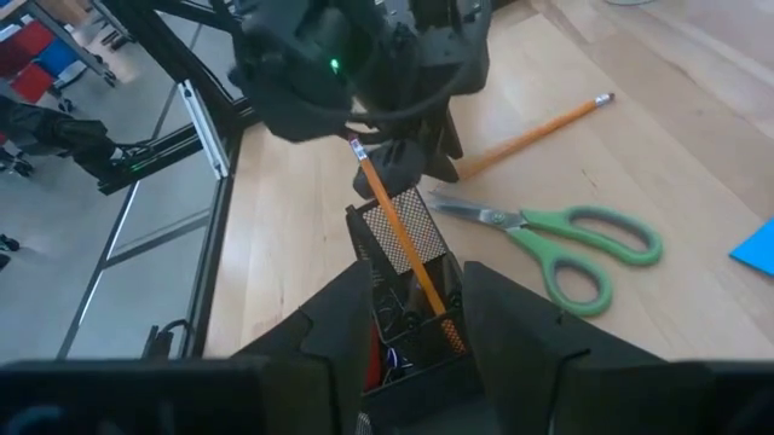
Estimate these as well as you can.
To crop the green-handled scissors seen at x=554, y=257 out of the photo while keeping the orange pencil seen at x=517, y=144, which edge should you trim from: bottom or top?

bottom

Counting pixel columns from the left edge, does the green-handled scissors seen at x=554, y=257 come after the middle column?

yes

